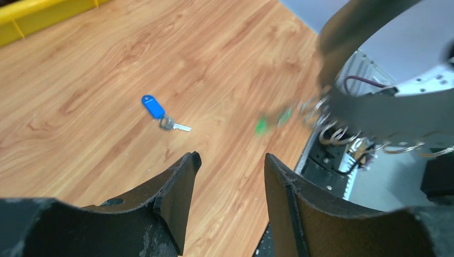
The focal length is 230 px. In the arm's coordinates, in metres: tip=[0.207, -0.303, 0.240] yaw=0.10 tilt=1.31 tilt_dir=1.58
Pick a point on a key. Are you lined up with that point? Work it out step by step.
Key: at (167, 125)
Where the gripper would land if lowered vertically: (179, 199)
Offset right in the picture ≈ -0.030 m
Offset up in the picture ≈ 0.117 m
Picture right, in the arm's axes = (cos(yaw), sin(yaw)) = (cos(0.10), sin(0.10)) = (0.995, 0.100)
Picture up, in the arm's axes = (-sin(yaw), cos(yaw)) = (-0.100, 0.995)
Move = offset right · picture right + offset up · picture up = -0.030 · (0.995, 0.100) + 0.117 · (-0.100, 0.995) = (-0.042, 0.113) m
Target = tip + move = (0.207, -0.303) + (-0.042, 0.113) = (0.165, -0.190) m
Length of the move = √((-0.042)² + 0.113²) = 0.121 m
Lined up (within 0.02 m)? 0.121 ≥ 0.02, so no
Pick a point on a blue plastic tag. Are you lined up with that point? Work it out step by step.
Blue plastic tag: at (150, 103)
Where the gripper would land if lowered vertically: (179, 199)
Offset right in the picture ≈ -0.061 m
Offset up in the picture ≈ 0.151 m
Picture right, in the arm's axes = (cos(yaw), sin(yaw)) = (cos(0.10), sin(0.10)) = (0.995, 0.100)
Picture up, in the arm's axes = (-sin(yaw), cos(yaw)) = (-0.100, 0.995)
Move = offset right · picture right + offset up · picture up = -0.061 · (0.995, 0.100) + 0.151 · (-0.100, 0.995) = (-0.076, 0.144) m
Target = tip + move = (0.207, -0.303) + (-0.076, 0.144) = (0.131, -0.159) m
Length of the move = √((-0.076)² + 0.144²) = 0.163 m
Lined up (within 0.02 m)? 0.163 ≥ 0.02, so no
